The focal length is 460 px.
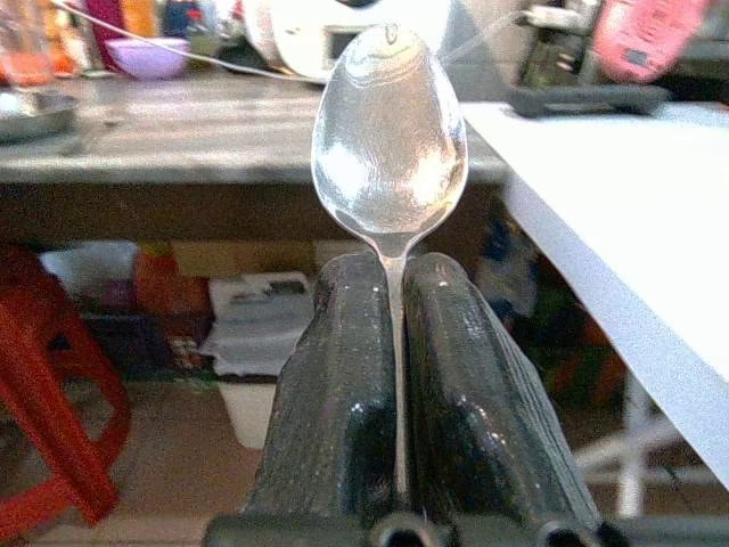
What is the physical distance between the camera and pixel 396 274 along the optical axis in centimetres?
10.5

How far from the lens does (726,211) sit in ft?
1.107

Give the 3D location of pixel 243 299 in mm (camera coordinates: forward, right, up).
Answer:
(1021, -263, -71)

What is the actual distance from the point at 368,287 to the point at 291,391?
0.028m

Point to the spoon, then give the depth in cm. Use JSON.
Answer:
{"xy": [390, 149], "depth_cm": 11.5}

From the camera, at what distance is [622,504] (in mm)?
598

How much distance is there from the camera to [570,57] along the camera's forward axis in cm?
72.7

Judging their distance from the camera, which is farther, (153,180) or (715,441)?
(153,180)

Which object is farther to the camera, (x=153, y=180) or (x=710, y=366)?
(x=153, y=180)

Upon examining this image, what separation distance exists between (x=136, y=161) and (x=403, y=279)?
0.414 m

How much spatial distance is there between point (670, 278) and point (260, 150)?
36.5cm

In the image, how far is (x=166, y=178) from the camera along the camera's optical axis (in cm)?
43.2

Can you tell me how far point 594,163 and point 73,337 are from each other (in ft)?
2.990

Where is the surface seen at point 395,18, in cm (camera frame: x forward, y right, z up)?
(76.0, 5.5, 40.8)

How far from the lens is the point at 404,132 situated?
0.116m

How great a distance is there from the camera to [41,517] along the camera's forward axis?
816mm

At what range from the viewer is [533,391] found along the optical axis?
0.206 feet

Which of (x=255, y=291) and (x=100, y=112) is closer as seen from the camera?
(x=100, y=112)
